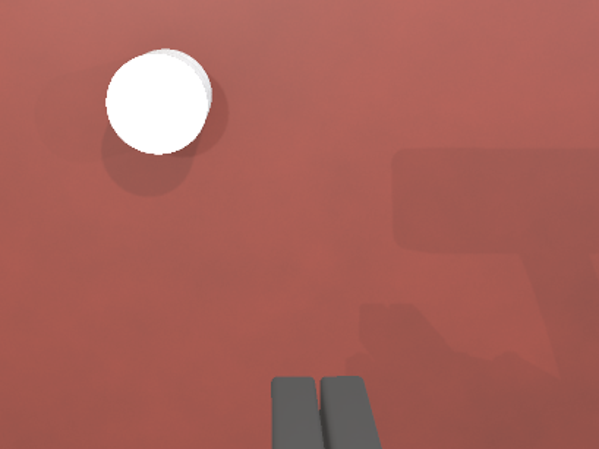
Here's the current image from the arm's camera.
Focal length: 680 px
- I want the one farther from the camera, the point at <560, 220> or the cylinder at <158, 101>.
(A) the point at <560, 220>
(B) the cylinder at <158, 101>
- A
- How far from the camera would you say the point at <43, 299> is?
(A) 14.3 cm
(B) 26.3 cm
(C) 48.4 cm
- B
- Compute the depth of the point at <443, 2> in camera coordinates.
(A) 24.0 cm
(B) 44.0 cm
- A
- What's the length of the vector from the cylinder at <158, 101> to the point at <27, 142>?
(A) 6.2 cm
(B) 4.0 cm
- A
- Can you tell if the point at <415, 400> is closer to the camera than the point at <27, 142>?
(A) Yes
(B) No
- B
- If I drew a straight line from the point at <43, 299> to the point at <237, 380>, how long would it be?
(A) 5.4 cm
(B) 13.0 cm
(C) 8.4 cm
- C
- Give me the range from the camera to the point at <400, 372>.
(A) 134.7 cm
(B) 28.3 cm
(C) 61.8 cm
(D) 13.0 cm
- B
